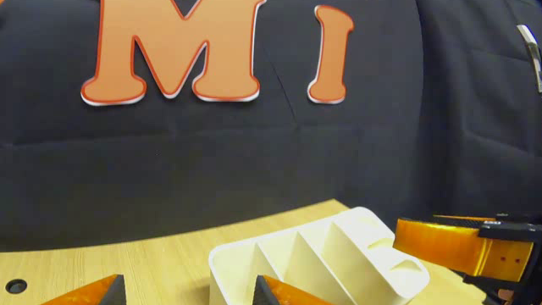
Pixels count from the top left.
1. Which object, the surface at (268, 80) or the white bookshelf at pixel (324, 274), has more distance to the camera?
the surface at (268, 80)
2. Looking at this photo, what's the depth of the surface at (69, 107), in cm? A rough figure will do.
39 cm
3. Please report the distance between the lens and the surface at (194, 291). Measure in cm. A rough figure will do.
46 cm
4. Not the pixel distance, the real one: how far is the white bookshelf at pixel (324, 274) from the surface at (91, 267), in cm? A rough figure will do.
49 cm
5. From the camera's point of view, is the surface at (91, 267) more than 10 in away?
yes
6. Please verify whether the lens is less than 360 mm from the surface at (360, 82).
no
